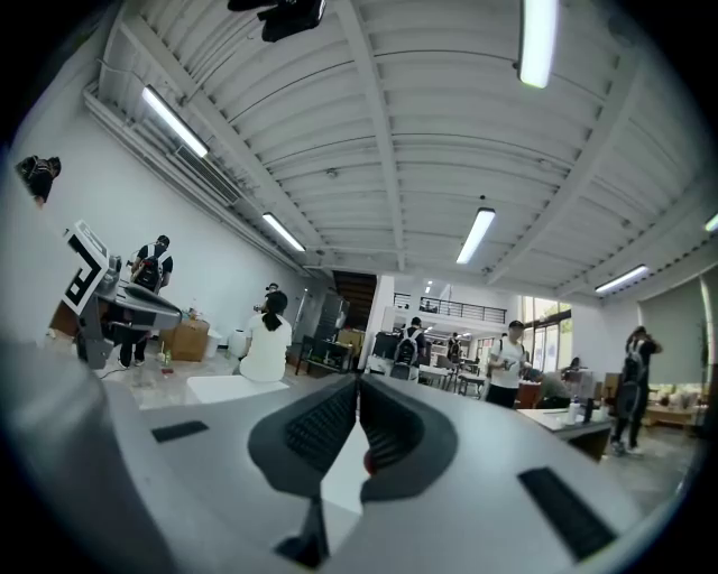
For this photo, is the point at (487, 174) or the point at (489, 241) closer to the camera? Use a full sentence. When the point at (487, 174) and the point at (489, 241) are compared by distance to the camera, the closer is the point at (487, 174).
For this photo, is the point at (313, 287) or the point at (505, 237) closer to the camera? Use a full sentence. When the point at (313, 287) and the point at (505, 237) are compared by distance to the camera, the closer is the point at (505, 237).
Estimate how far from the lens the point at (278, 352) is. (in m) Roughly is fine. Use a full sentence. Looking through the camera, the point at (278, 352) is about 1.2m away.
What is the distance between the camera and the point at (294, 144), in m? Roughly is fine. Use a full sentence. The depth at the point at (294, 144) is 1.4m.
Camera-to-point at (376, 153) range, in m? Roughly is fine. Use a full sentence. The estimated depth of the point at (376, 153) from the camera is 1.4m.
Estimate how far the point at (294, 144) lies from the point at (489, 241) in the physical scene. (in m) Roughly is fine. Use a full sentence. Taking depth into account, the point at (489, 241) and the point at (294, 144) are 2.8m apart.
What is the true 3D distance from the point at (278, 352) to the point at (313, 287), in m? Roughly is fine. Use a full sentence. The estimated distance from the point at (313, 287) to the point at (278, 352) is 3.9m.
